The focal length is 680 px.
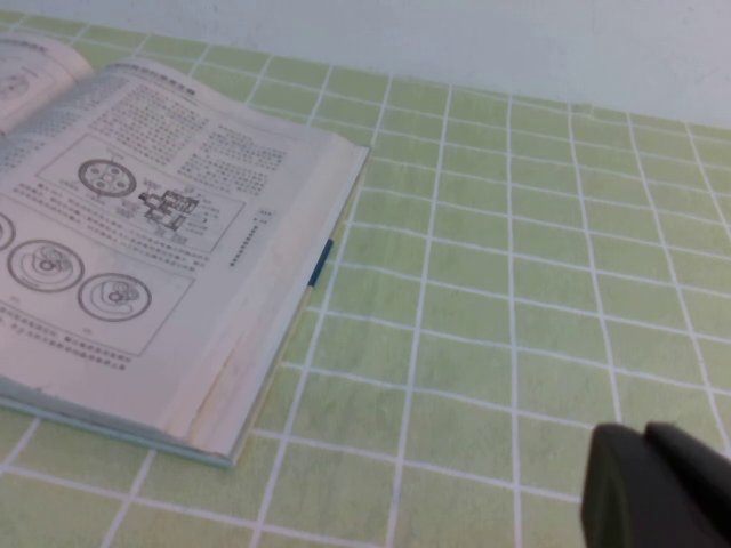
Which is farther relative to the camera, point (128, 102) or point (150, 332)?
point (128, 102)

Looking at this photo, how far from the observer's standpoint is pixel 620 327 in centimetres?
36.0

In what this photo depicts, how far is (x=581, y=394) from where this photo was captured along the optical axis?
0.32 meters

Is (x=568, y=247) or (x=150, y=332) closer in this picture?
(x=150, y=332)

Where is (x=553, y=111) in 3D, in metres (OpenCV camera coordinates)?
(0.146, -0.129, 0.515)

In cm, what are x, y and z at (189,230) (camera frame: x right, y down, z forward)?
(-8.4, -2.7, 34.5)

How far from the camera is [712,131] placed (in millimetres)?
539

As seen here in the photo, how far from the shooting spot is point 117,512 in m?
0.24

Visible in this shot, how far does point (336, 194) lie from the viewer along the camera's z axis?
0.40 m

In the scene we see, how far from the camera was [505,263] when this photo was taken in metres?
0.38

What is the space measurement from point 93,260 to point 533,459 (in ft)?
0.70

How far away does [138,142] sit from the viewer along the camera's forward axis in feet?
1.26

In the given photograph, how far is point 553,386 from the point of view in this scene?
0.32 m

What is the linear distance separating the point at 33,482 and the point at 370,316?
6.26 inches

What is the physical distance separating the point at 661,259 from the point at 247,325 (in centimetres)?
25.3

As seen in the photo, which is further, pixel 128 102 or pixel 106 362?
pixel 128 102

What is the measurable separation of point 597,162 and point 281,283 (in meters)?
0.26

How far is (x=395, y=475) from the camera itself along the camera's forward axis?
0.27 meters

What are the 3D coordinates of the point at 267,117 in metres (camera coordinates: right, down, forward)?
(-0.056, -0.106, 0.436)

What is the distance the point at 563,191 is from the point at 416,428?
221 millimetres

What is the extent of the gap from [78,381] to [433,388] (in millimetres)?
148
